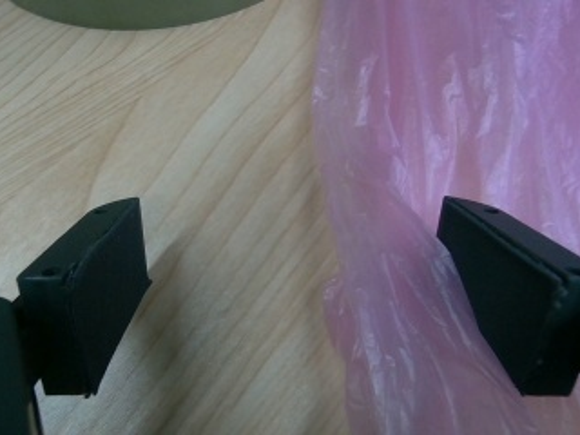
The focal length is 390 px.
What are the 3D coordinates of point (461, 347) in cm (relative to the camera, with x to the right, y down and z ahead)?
(3.5, 2.7, 8.3)

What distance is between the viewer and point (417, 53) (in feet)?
0.416

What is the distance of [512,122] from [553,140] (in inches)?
0.44

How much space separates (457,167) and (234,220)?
0.198ft

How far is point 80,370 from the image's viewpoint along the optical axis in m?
0.065

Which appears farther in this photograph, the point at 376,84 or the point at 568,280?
the point at 376,84

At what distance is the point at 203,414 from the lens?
0.291 feet

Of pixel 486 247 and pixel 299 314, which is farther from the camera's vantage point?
pixel 299 314

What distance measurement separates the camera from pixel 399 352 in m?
0.083

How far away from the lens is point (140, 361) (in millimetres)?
93

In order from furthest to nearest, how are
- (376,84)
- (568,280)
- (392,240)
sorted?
(376,84)
(392,240)
(568,280)

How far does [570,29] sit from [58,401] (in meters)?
0.184

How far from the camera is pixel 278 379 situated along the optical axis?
0.093 metres

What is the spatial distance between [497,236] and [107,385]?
91mm

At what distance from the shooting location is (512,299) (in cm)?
7.3

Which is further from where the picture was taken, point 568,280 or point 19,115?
point 19,115

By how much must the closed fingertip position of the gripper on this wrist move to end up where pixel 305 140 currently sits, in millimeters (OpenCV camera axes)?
(4, -26, 10)

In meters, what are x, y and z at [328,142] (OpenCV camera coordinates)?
(0.010, -0.021, 0.109)

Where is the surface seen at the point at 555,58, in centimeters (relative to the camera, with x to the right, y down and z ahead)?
(8.1, -4.9, 12.7)

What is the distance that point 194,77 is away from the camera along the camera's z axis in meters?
0.135

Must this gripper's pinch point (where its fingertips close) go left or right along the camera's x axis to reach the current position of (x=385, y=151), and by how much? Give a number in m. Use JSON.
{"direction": "right", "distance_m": 0.024}

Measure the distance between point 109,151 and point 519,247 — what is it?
0.110 m

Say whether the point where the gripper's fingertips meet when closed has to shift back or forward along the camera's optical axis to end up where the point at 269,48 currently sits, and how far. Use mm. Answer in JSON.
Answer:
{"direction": "forward", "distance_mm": 31}

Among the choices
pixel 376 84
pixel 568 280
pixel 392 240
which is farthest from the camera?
pixel 376 84

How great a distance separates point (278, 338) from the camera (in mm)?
97

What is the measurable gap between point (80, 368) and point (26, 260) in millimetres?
53

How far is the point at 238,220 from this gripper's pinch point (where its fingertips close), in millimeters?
15
